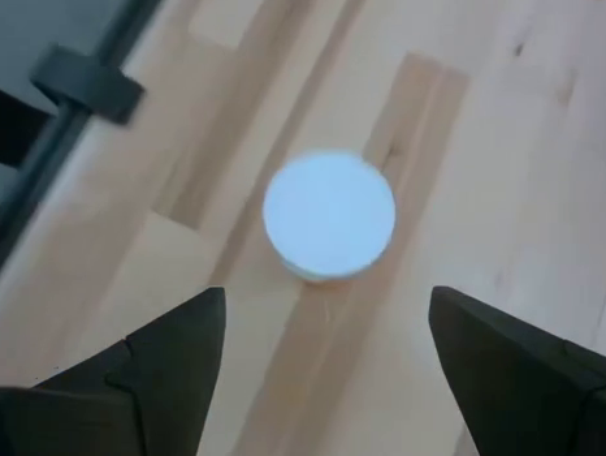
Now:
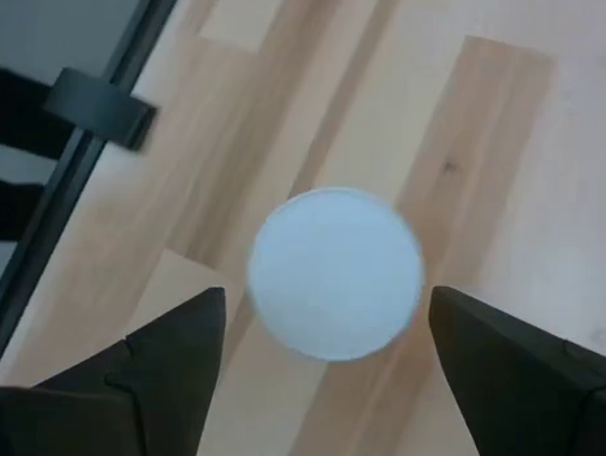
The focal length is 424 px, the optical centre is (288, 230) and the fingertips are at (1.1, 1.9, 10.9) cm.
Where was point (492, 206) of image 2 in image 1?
[425, 183]
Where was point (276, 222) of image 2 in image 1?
[280, 182]
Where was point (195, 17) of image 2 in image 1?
[183, 13]
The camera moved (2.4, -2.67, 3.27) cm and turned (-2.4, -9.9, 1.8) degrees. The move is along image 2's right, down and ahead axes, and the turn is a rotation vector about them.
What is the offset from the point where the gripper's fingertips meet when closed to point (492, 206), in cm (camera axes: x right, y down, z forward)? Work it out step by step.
Same point in image 1: (425, 183)
Lens distortion: small
Without the rotation = (425, 183) rotated by (2.4, 9.9, -1.8) degrees = (511, 155)
Parallax in y = 155 - 206 = -51 px
Pixels from centre = 155 - 230 = -75 px
Depth = (focal length * move down - pixels from centre * move ahead) / parallax = (424 * (-2.67) - (-75) * 3.27) / (-51) = (-1132.08 - (-245.25)) / (-51) = -886.83 / (-51) = 17.4 cm
Right of the camera = (x - centre x) * depth / focal length = (492 - 288) * 17.4 / 424 = 8.4 cm
Down from the camera = (y - centre y) * depth / focal length = (206 - 230) * 17.4 / 424 = -1.0 cm
From the fingertips = (right, down, depth) - fingertips = (8.4, -1.0, 17.4) - (1.1, 1.9, 10.9) = (7.3, -2.9, 6.5) cm
Is that point where the fingertips would close? no
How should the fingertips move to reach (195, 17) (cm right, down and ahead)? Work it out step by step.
Same point in image 1: (183, 13)
Lens distortion: small
Without the rotation = (183, 13) rotated by (2.4, 9.9, -1.8) degrees = (250, -1)
Parallax in x = 250 - 195 = 55 px
Pixels from centre = 250 - 288 = -38 px
Depth = (focal length * move right - pixels from centre * move ahead) / parallax = (424 * 2.4 - (-38) * 3.27) / 55 = (1017.6 - (-124.26)) / 55 = 1141.86 / 55 = 20.8 cm
Right of the camera = (x - centre x) * depth / focal length = (195 - 288) * 20.8 / 424 = -4.6 cm
Down from the camera = (y - centre y) * depth / focal length = (17 - 230) * 20.8 / 424 = -10.4 cm
From the fingertips = (right, down, depth) - fingertips = (-4.6, -10.4, 20.8) - (1.1, 1.9, 10.9) = (-5.7, -12.3, 9.9) cm
Is that point where the fingertips would close? no
